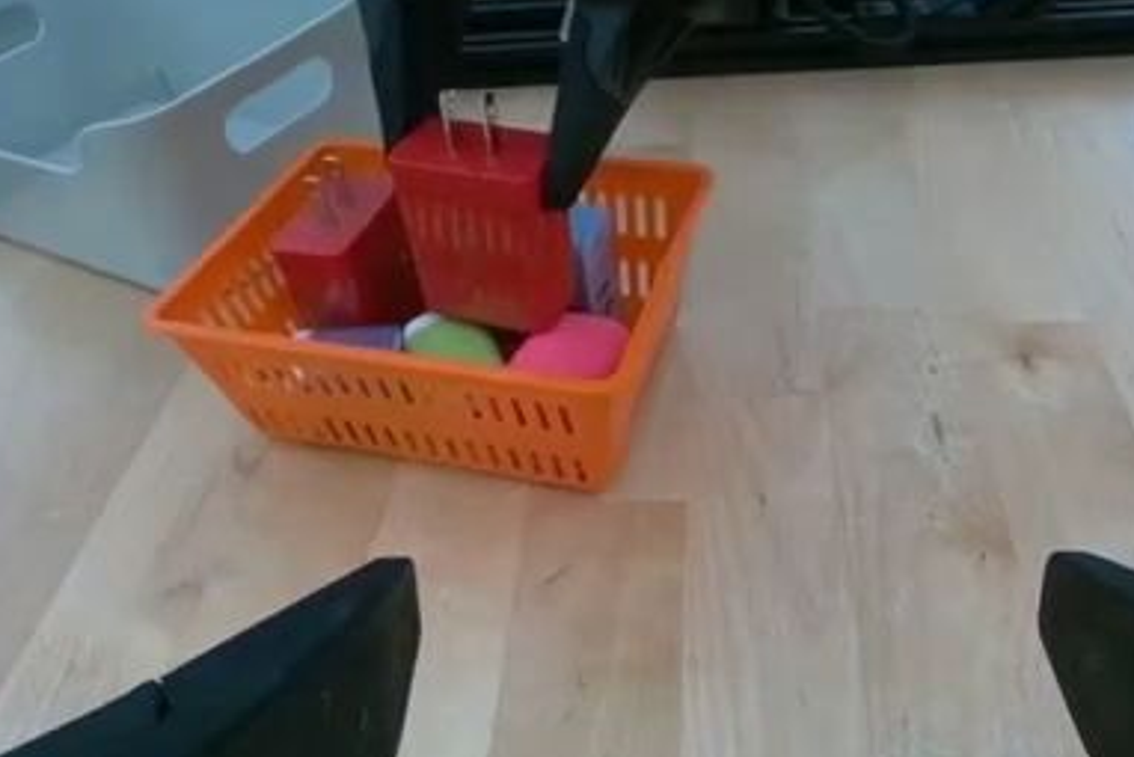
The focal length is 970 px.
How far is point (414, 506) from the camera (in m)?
0.299
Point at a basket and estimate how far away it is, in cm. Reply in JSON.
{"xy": [414, 408], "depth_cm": 28.6}
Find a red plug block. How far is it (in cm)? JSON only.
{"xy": [488, 236], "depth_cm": 28.9}
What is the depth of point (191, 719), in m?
0.068
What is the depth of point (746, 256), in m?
0.377
